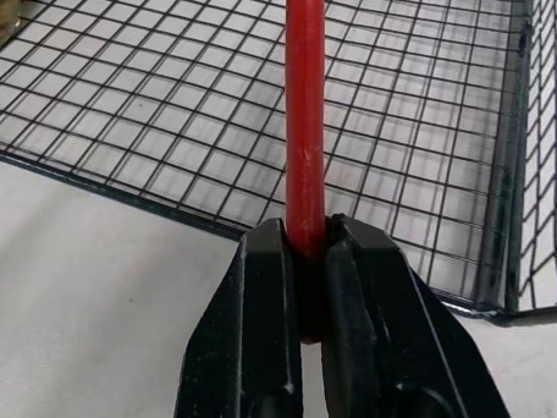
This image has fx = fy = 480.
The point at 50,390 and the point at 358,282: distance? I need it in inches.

4

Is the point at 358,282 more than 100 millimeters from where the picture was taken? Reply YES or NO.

NO

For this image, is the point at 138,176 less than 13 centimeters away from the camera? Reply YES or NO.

NO

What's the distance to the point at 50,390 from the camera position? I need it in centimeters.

13

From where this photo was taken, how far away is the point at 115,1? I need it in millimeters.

218

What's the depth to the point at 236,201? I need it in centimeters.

16

